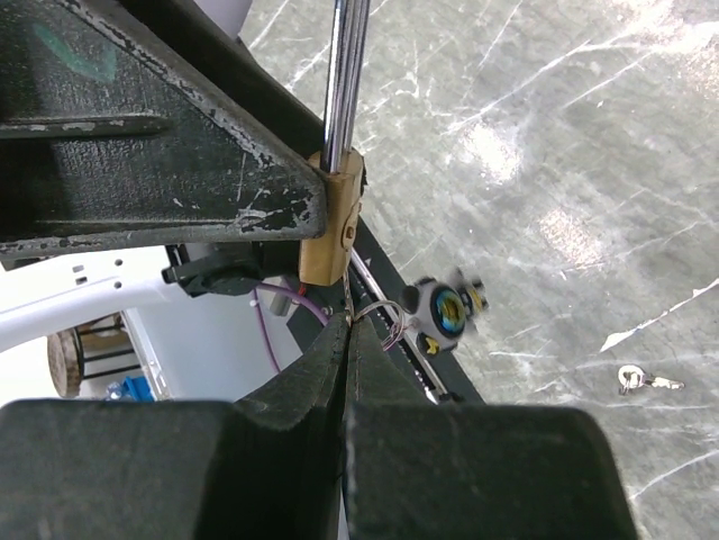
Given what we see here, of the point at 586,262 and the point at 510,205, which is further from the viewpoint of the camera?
the point at 510,205

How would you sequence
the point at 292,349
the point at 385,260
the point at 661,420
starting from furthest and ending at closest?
1. the point at 292,349
2. the point at 385,260
3. the point at 661,420

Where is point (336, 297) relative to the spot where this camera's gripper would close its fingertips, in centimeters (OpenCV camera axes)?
(-2.6, 1.2, 30.0)

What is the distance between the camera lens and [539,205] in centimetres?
31.2

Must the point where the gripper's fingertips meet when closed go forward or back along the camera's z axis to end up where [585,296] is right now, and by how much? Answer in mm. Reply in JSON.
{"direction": "forward", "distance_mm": 148}

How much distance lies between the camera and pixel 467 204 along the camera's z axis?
0.349m

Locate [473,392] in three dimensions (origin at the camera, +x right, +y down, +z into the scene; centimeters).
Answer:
(8.9, 10.4, 36.9)

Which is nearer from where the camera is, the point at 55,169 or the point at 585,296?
the point at 55,169

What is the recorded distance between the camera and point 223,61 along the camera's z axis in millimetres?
114

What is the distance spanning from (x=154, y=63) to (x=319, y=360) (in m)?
0.068

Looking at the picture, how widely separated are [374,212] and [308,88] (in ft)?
0.510

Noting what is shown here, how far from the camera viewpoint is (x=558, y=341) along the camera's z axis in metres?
0.313

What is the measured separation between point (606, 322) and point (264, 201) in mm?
273

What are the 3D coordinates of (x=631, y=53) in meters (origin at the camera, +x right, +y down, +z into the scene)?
(0.160, -0.129, 0.264)

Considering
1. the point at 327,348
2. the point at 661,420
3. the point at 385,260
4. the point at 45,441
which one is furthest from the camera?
the point at 385,260

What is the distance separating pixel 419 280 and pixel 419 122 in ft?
0.439

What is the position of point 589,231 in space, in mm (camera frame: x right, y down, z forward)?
(147, -24, 291)

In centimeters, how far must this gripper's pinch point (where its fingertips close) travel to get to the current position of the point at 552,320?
21.5

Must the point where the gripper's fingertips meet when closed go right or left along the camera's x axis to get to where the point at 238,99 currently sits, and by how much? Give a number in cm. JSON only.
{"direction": "left", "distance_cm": 2.9}

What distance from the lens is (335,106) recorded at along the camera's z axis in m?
0.092

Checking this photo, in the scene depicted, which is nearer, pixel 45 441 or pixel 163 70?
pixel 45 441

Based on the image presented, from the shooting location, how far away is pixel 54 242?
91 mm

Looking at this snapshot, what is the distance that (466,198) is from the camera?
349 mm

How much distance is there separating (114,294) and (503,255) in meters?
0.309

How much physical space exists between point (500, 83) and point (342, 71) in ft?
0.885

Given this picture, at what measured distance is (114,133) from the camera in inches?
3.40

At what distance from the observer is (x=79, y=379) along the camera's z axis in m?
1.815
